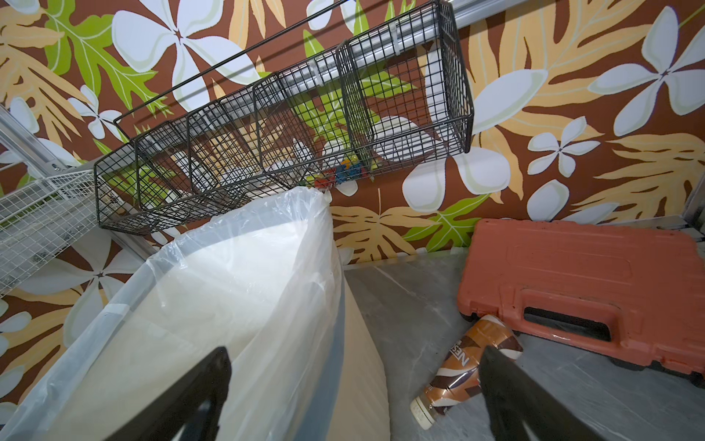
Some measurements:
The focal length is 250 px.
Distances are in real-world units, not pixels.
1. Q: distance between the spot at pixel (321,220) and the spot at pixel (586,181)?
Best guess: 18.6in.
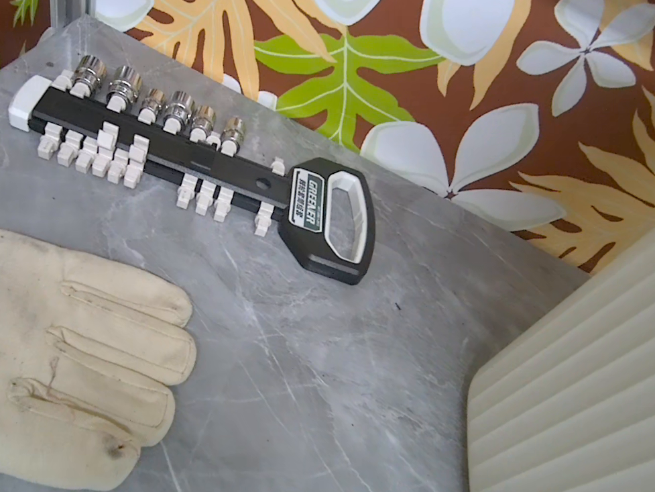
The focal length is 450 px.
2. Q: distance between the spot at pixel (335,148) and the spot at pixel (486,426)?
Best guess: 11.9in.
